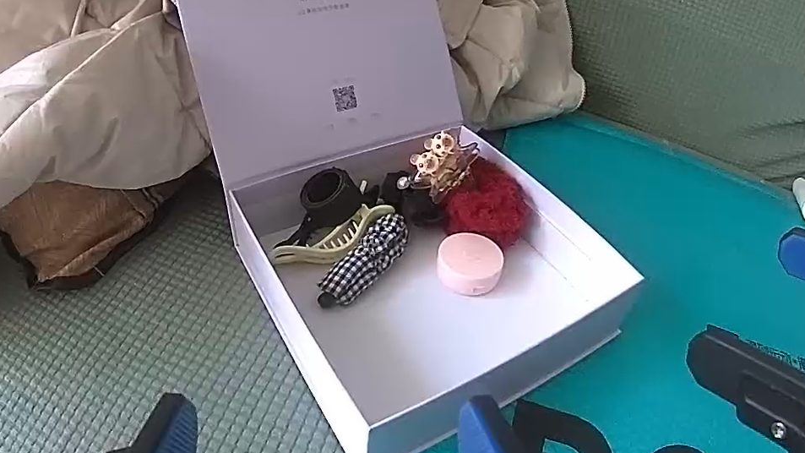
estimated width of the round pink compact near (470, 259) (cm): 5.0
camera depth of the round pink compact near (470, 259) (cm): 37.8
